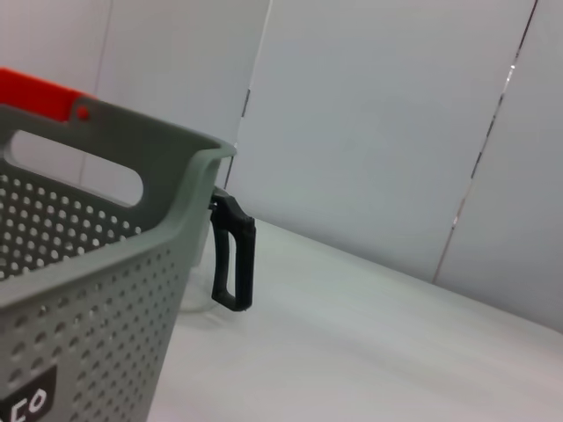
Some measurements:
Question: So how long's the black handle?
Answer: Measured end to end, the black handle is approximately 4.3 in.

Question: Of the two, the grey-green storage bin and the black handle, which is closest to the camera?
Answer: Weighing the grey-green storage bin against the black handle for camera distance, the nearer is the grey-green storage bin.

Question: If you stretched a string from the black handle at column 230, row 219 straight to the grey-green storage bin at column 94, row 268, how long would it be?
Answer: Taking depth into account, the black handle at column 230, row 219 and the grey-green storage bin at column 94, row 268 are 12.1 in apart.

